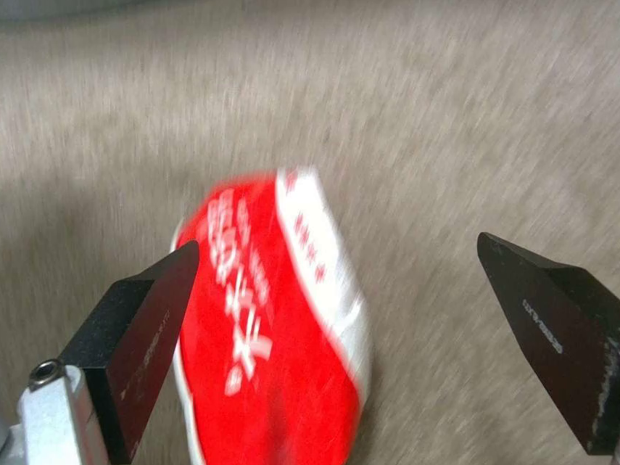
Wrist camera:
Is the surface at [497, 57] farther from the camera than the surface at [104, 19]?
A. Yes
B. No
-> B
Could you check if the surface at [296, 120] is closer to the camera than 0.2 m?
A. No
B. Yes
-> A
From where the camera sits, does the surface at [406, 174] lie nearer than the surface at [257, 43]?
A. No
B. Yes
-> B
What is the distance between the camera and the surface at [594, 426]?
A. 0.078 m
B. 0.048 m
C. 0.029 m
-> A
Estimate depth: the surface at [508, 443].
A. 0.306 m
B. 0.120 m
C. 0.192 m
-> C
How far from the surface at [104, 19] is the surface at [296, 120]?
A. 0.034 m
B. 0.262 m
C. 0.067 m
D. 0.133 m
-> B
